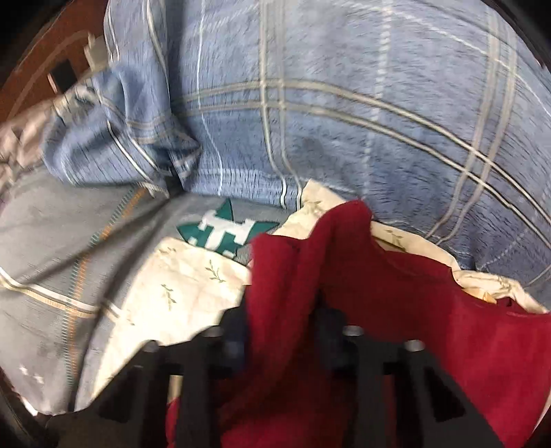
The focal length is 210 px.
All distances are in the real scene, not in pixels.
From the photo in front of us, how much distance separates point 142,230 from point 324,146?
199 mm

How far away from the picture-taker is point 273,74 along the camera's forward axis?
0.111 metres

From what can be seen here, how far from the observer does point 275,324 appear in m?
0.085

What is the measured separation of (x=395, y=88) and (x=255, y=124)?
10.4 centimetres

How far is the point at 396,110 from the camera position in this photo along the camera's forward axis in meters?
0.095

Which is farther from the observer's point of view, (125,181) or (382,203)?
(125,181)

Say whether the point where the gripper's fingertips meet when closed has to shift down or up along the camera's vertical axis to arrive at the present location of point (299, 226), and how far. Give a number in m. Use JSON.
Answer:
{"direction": "up", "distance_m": 0.044}

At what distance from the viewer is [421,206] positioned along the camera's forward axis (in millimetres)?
127

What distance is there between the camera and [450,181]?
10.1cm

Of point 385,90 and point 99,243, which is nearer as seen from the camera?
point 385,90

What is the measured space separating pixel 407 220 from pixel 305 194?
0.083 m

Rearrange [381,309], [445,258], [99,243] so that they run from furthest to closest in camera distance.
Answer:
[99,243] > [445,258] > [381,309]

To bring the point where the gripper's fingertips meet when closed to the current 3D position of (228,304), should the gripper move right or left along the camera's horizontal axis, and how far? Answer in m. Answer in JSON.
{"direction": "left", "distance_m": 0.038}

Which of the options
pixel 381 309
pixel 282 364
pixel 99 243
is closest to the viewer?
pixel 282 364

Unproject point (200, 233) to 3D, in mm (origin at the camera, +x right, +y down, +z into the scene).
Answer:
(-78, -3, 199)

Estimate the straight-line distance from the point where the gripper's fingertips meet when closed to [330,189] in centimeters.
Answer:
8.7

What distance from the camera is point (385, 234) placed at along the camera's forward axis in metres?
0.150

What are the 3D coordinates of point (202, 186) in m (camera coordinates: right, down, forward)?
(-0.087, -0.056, 0.224)

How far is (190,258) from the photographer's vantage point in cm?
17.7

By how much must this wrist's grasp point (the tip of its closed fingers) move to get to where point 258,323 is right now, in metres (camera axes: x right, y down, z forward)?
(-0.010, 0.001, -0.045)

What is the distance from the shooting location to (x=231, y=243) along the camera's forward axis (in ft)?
0.613

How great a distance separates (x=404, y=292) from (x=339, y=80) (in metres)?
0.140

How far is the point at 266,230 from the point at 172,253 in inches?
3.73

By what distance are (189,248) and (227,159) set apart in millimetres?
95

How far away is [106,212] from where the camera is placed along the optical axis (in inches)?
6.59

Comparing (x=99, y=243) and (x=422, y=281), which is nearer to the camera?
(x=422, y=281)

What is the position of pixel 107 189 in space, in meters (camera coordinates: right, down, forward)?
(-0.185, -0.050, 0.168)
